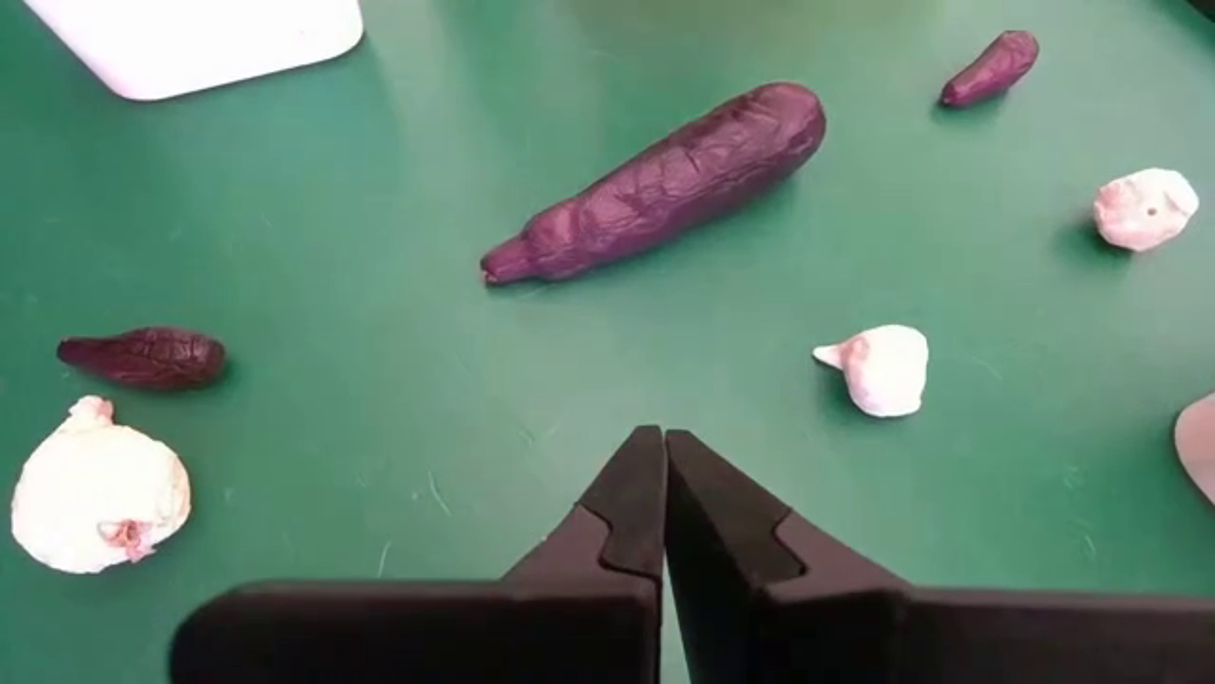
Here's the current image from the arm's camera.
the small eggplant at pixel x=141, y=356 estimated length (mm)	58
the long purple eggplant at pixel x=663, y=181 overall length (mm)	157
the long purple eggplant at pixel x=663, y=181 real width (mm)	35
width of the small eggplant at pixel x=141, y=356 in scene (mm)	22
